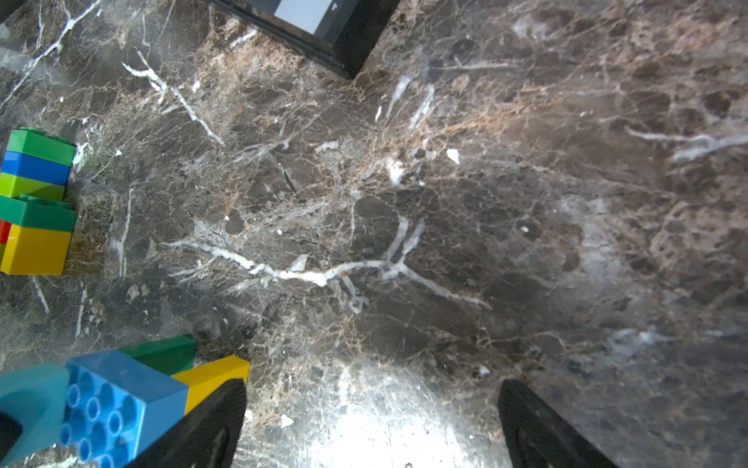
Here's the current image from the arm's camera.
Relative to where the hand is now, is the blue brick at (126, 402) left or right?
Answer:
left
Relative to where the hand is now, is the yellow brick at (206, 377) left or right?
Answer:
left
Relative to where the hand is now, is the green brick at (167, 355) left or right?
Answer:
left
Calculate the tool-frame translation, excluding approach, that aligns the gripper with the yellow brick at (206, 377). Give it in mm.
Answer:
left: 88, then down: 36
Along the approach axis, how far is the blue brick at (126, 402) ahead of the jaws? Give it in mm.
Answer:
9
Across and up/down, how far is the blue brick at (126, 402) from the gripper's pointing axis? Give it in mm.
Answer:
left: 106, then down: 21
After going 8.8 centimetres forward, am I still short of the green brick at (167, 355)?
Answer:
no
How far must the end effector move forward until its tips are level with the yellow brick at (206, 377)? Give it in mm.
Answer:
31
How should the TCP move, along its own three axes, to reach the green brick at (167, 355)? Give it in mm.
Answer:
left: 128, then down: 46, then forward: 54
